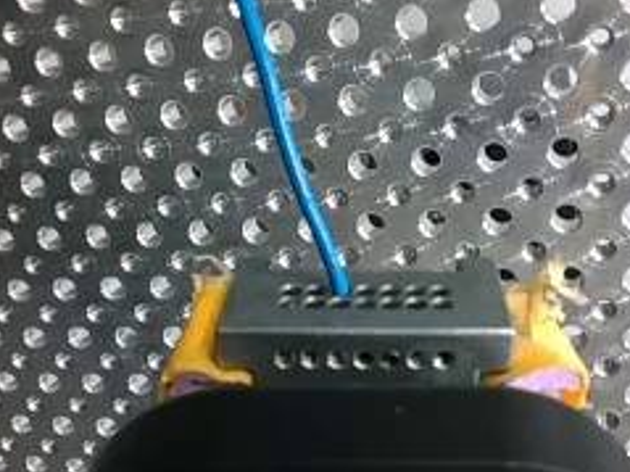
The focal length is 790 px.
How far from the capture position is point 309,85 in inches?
9.42

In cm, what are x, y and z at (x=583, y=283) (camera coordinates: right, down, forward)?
(8.2, 1.4, 23.6)

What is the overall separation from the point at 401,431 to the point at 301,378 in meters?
0.042

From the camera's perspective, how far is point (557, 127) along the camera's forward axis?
0.726ft

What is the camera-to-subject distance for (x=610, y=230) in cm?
22.7

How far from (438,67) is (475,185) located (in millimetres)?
37

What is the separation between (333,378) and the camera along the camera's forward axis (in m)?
0.122

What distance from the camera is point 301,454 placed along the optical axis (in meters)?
0.079

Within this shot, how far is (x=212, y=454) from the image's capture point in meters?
0.080

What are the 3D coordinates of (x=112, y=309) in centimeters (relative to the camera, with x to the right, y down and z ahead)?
(-7.5, 2.7, 29.5)

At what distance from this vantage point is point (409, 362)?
11.9 centimetres

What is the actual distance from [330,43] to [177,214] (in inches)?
3.18

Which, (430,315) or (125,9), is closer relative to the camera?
(430,315)

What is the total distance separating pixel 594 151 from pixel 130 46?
0.475 ft

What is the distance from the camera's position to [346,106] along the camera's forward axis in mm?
239

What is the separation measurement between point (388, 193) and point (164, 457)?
17.3 centimetres

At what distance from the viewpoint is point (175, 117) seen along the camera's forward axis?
0.852 feet

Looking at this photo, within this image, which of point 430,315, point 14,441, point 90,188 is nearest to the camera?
point 430,315

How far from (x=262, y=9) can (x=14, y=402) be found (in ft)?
0.643

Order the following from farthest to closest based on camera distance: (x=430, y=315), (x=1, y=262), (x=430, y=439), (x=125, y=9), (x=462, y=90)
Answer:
(x=1, y=262), (x=125, y=9), (x=462, y=90), (x=430, y=315), (x=430, y=439)

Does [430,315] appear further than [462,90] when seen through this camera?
No

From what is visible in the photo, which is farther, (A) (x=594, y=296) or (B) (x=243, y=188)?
(B) (x=243, y=188)

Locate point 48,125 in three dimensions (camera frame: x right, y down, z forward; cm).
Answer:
(-8.9, -3.7, 27.3)
